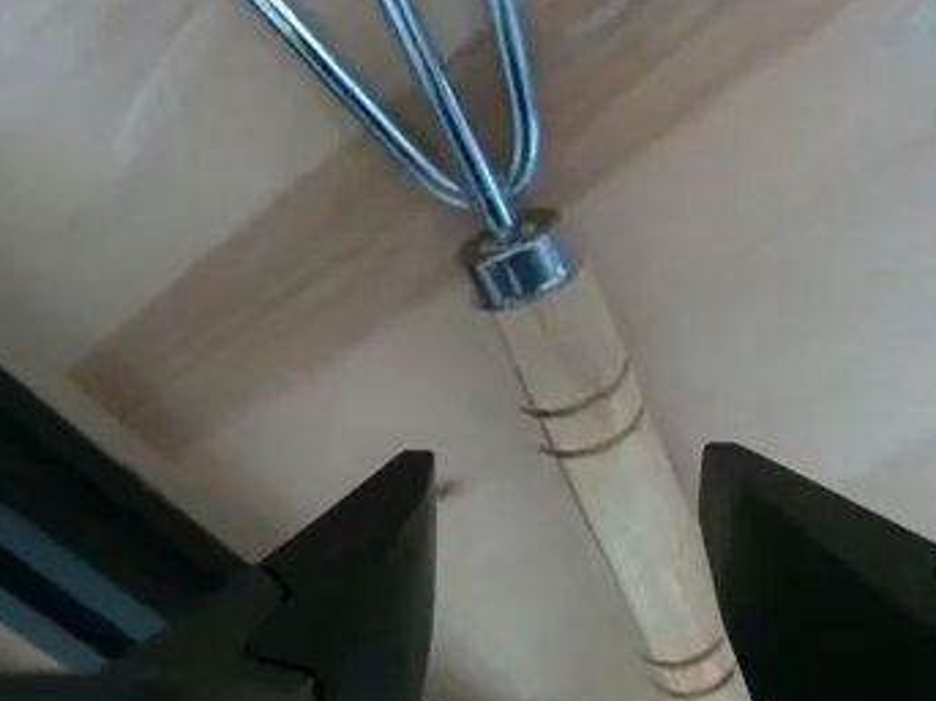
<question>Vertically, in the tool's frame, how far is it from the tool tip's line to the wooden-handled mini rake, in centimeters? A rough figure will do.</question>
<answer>up 2 cm</answer>
